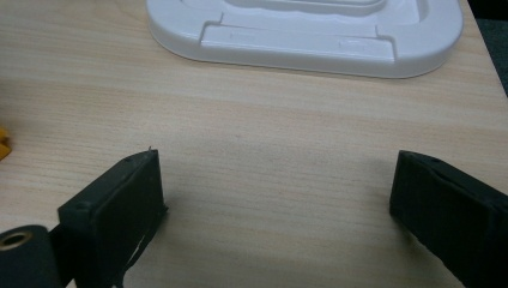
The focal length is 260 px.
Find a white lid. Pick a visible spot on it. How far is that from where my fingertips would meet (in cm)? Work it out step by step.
Where the fingertips would meet: pixel (274, 159), depth ≈ 11.2 cm
White lid: pixel (300, 41), depth ≈ 12.5 cm
Forward = object depth − fingertip depth = 12.5 − 11.2 = 1.3 cm
Right of the fingertips ≈ 1.4 cm
Down from the fingertips ≈ -5.6 cm
Total distance = √(forward² + right² + down²) = √(1.3² + 1.4² + (-5.6)²) = 5.9 cm
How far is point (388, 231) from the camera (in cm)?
9.4
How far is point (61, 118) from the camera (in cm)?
11.7
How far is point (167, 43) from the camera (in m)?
0.133
